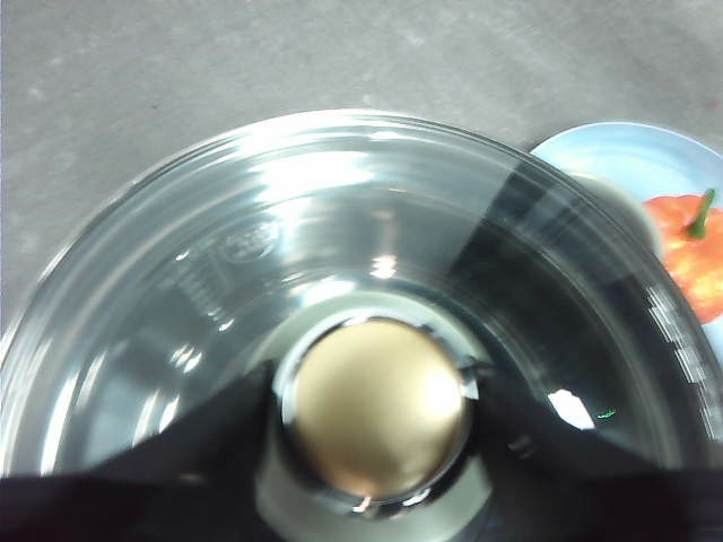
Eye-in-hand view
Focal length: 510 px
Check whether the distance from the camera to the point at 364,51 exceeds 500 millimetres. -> No.
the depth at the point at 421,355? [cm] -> Roughly 10.9 centimetres.
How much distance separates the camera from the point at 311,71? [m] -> That's 0.395 metres.
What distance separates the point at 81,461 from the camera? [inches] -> That's 6.4 inches.
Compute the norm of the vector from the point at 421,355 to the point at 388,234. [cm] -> Around 9.1 centimetres, point to point.
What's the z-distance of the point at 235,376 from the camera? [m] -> Maybe 0.194 metres.
